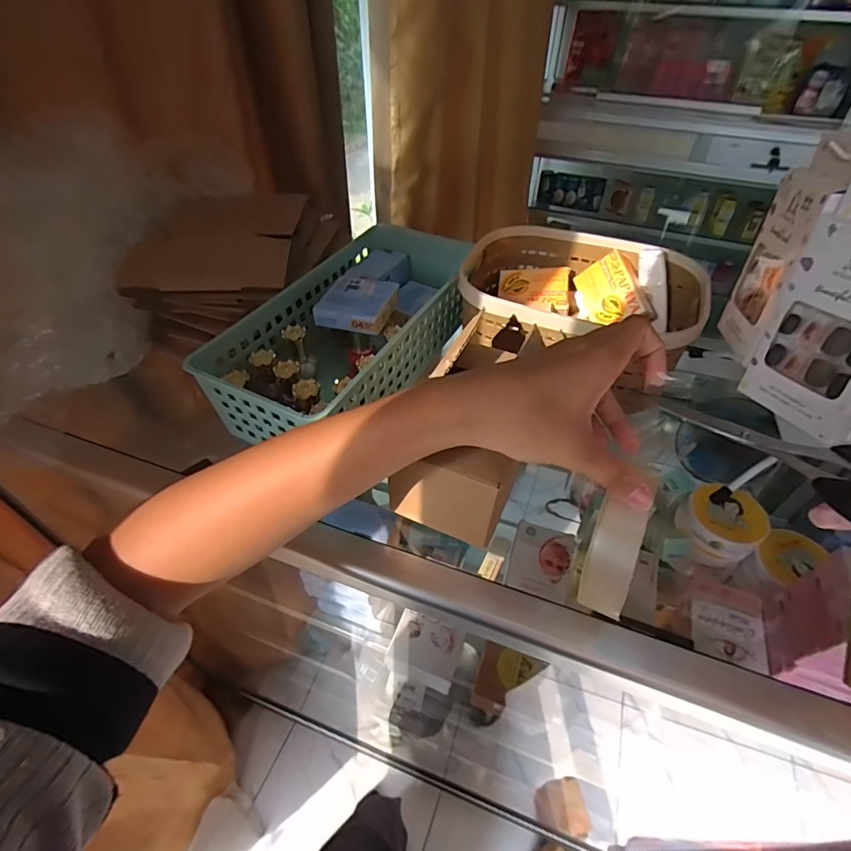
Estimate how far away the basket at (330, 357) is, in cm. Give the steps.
Opposite edges: (221, 422), (469, 246)
Physical span ~ 30.2 cm
Apparent span = sqrt((469 - 221)**2 + (422 - 246)**2) = 304 px
Focal length ~ 460 px
Distance from the camera = focal length * physical span / apparent span = 460 * 30.2 / 304 = 45.7 cm
